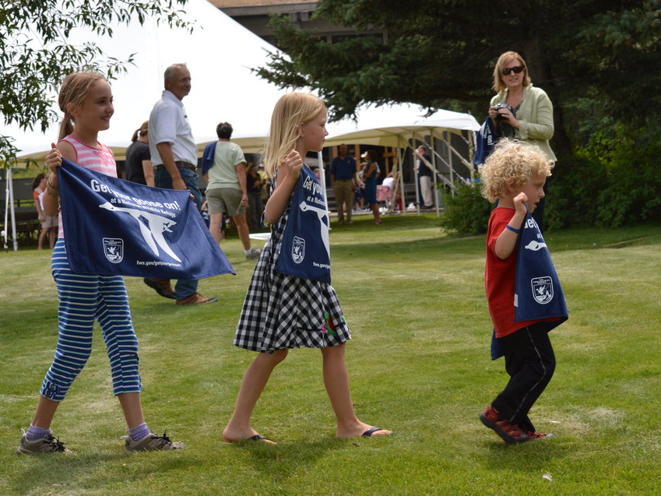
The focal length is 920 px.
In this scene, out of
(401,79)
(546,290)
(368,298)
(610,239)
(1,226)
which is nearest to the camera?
(546,290)

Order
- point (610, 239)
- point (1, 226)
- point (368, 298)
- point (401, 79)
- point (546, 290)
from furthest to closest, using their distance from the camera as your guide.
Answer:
point (1, 226)
point (401, 79)
point (610, 239)
point (368, 298)
point (546, 290)

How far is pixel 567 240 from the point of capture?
13.3 m

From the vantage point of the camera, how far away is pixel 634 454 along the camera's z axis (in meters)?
3.49

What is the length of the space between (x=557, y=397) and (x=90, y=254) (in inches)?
91.6

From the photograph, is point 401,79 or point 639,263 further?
point 401,79

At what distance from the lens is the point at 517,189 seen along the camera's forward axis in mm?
3862

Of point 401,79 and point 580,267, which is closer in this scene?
point 580,267

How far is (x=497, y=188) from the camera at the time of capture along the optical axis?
390cm

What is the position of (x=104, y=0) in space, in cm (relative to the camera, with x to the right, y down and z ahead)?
(-242, -265, 987)

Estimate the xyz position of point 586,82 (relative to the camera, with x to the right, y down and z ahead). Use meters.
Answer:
(4.22, -2.72, 15.05)

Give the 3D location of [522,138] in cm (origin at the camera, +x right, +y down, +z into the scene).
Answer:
(159, -90, 756)

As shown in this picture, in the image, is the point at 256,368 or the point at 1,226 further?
the point at 1,226

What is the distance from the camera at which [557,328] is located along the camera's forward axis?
6.29m

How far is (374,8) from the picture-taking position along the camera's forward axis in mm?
14842

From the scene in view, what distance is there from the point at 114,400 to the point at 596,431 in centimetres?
264

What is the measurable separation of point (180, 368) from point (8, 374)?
1136 mm

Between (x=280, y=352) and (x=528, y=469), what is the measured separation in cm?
120

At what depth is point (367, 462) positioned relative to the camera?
3.61 metres

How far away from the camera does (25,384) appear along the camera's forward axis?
5625 millimetres

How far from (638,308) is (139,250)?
164 inches

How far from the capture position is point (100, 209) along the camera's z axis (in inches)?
158

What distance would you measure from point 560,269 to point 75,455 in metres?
6.84
